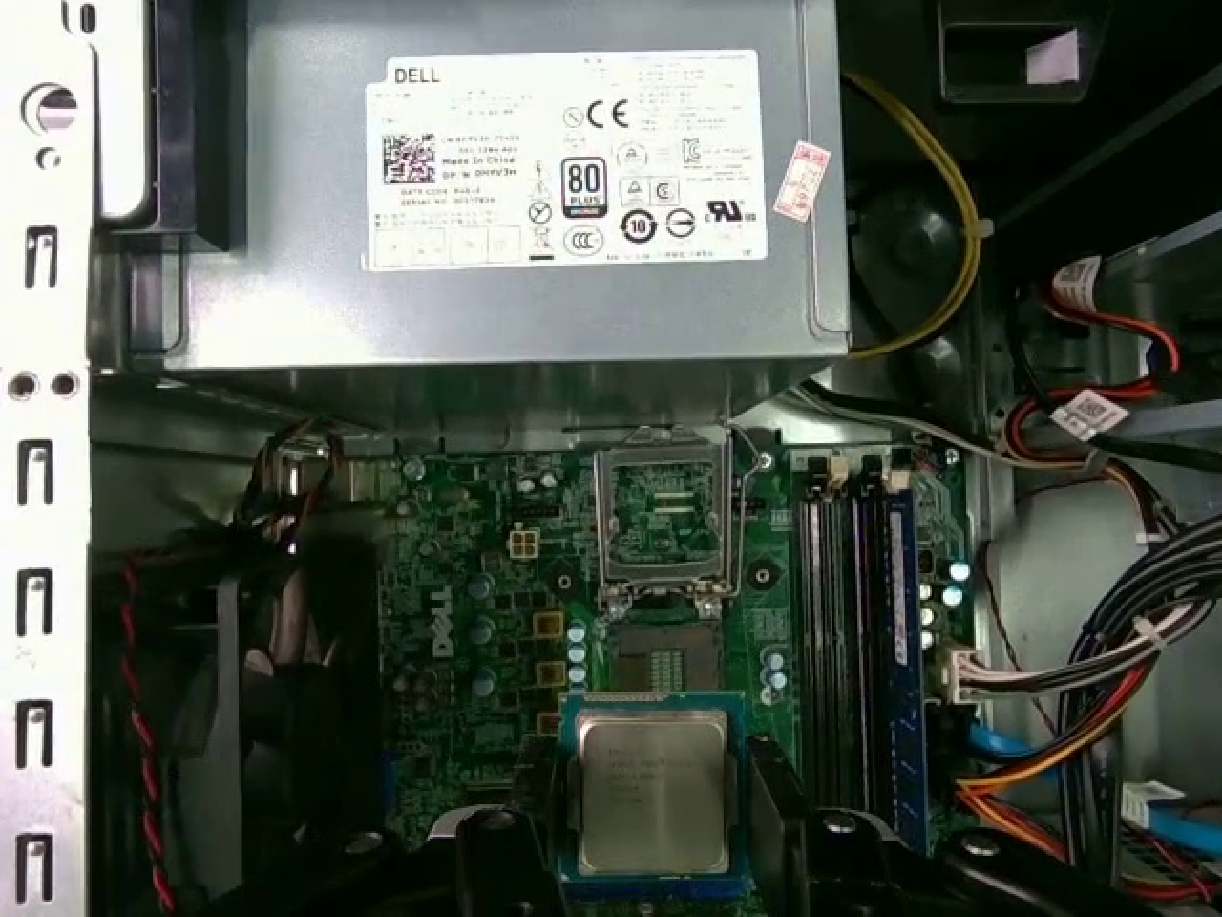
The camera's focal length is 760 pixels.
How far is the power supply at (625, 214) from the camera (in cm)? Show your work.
Actual size ~ 11.9 cm
Endpoints: (235, 214), (842, 214)
Size in pixels = 842 - 235 = 607 px
Depth = focal length * actual size / size in pixels = 760 * 11.9 / 607 = 14.9 cm
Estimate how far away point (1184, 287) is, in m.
0.242
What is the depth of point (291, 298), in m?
0.145
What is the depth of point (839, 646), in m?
0.282
